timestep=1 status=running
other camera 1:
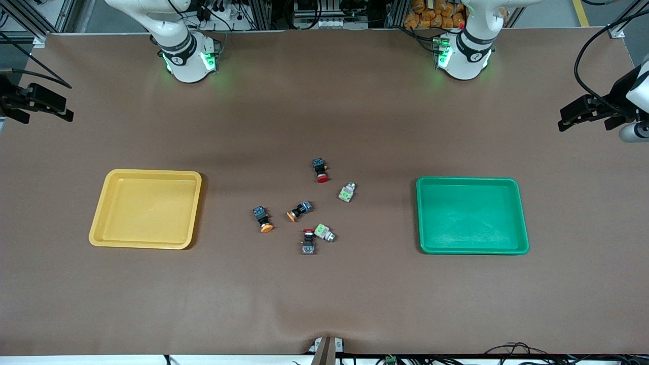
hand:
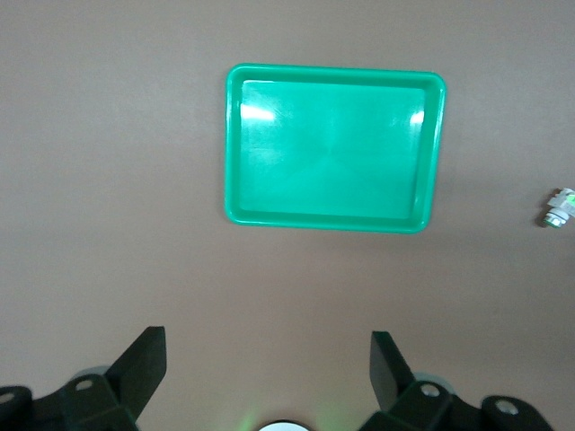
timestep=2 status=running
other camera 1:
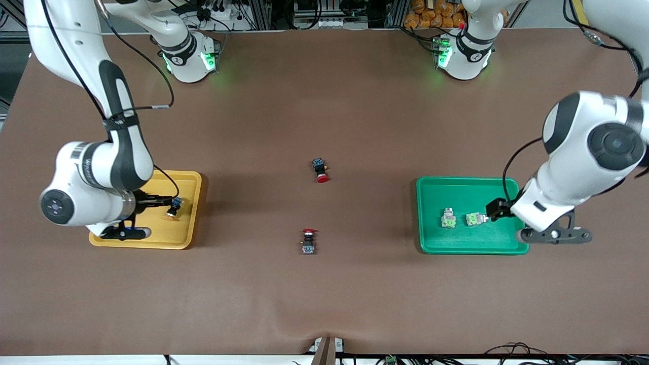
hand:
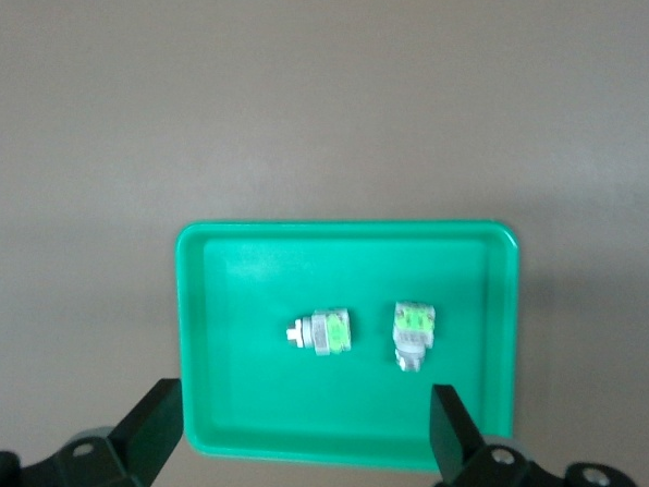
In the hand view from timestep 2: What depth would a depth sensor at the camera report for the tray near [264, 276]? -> Looks like 17.7 inches.
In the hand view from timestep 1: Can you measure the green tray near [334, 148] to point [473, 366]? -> The distance is about 19.4 inches.
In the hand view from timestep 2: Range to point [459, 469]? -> Somewhere near 4.4 inches.
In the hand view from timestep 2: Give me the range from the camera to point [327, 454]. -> Roughly 17.3 inches from the viewpoint.
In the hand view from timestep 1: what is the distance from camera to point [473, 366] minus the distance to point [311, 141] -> Point [473, 366] is 3.4 inches farther back.
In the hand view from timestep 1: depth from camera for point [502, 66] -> 21.4 inches, roughly.
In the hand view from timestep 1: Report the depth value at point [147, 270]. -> I'd say 24.7 inches.
